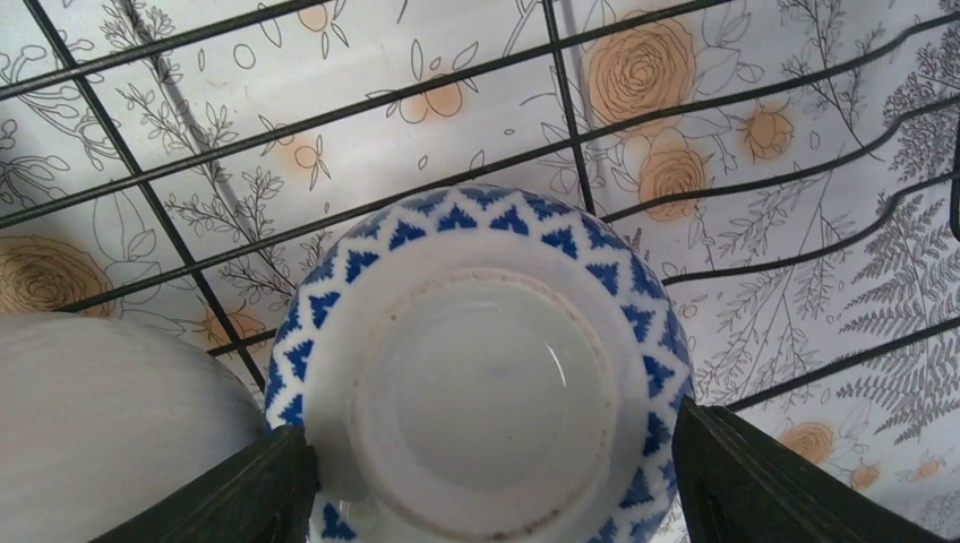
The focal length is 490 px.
Is the blue-and-white patterned bowl @ (481, 361) on the gripper's line, within 0.03 m? Answer: Yes
From this vantage point, how far off is the blue-and-white patterned bowl @ (481, 361)? Report lengths in metres. Round it. Use a full sentence. Answer: From the viewpoint of this photo, the blue-and-white patterned bowl @ (481, 361) is 0.09 m away.
